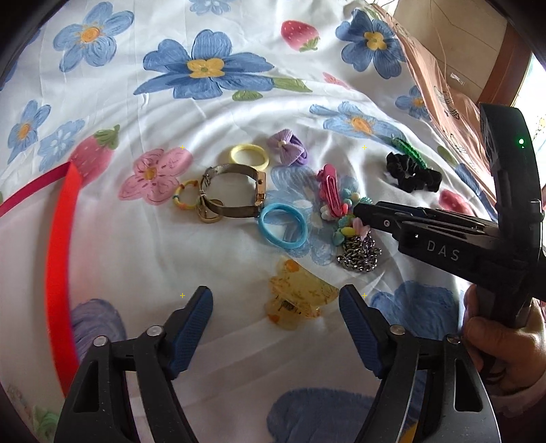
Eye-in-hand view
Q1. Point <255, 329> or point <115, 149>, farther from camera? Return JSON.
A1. {"result": "point <115, 149>"}

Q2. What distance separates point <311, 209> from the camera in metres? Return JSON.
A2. {"result_m": 0.181}

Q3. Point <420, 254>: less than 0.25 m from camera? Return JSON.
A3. {"result": true}

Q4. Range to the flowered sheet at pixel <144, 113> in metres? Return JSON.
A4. {"result_m": 0.224}

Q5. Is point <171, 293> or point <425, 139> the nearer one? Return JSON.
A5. {"result": "point <171, 293>"}

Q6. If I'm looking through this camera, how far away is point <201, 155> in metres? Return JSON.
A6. {"result_m": 0.196}

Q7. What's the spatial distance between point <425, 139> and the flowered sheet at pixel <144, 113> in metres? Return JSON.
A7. {"result_m": 0.637}

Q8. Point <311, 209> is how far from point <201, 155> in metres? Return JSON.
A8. {"result_m": 0.123}

